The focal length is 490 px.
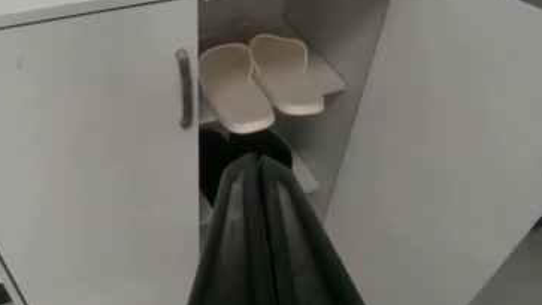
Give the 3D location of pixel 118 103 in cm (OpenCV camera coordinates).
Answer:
(-14.0, -4.5, 44.2)

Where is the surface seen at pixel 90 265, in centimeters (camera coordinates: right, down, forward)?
(-22.1, 13.7, 57.1)

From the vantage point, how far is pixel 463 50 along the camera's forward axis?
524 mm

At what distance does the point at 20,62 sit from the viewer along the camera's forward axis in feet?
1.220

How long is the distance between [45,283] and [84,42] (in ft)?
1.034

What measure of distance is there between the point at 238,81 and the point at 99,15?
26.4cm

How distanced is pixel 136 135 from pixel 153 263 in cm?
22.8

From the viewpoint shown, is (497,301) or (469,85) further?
(497,301)

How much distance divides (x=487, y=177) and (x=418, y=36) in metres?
0.169

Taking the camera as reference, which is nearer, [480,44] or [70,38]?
[70,38]

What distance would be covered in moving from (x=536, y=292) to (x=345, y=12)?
2.819ft

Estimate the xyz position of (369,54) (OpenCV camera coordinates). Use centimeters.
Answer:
(11.9, -12.0, 63.4)

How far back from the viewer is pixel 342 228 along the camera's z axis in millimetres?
811

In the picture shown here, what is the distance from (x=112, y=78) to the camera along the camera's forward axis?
42.2 centimetres

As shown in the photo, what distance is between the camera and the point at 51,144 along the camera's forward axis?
1.419 feet

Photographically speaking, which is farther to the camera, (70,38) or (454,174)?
(454,174)

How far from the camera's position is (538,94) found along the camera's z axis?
48.0 centimetres

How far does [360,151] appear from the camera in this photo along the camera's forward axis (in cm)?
71.0

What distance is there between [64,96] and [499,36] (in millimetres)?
400

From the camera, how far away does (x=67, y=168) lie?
459mm

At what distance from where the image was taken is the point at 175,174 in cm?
53.7

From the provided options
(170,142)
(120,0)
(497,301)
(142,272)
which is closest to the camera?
(120,0)

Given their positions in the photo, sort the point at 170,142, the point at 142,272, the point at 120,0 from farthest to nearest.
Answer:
the point at 142,272
the point at 170,142
the point at 120,0
